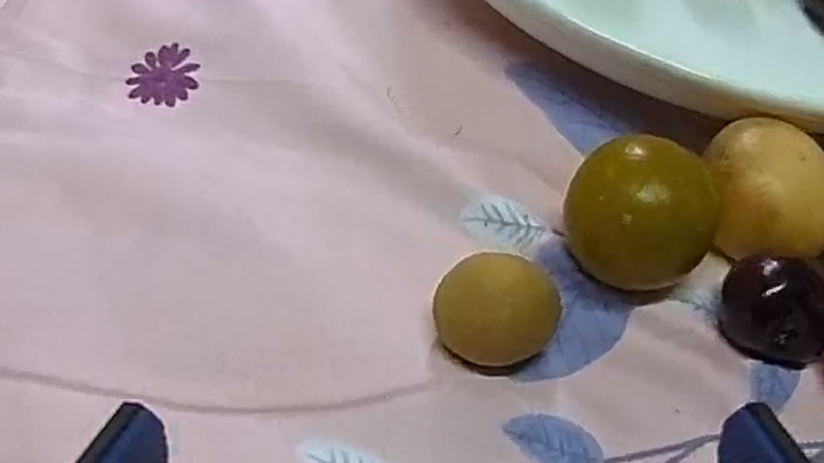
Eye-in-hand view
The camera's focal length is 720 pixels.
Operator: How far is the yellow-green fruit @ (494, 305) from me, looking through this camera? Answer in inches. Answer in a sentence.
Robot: From where the picture was taken, the yellow-green fruit @ (494, 305) is about 6.0 inches away.
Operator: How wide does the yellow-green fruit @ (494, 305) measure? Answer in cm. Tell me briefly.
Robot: The yellow-green fruit @ (494, 305) has a width of 2.8 centimetres.
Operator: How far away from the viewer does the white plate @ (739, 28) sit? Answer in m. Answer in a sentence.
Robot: From the viewpoint of this photo, the white plate @ (739, 28) is 0.264 metres away.
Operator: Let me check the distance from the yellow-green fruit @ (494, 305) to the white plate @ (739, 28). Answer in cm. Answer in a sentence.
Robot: A straight line from the yellow-green fruit @ (494, 305) to the white plate @ (739, 28) would be 18.1 centimetres long.
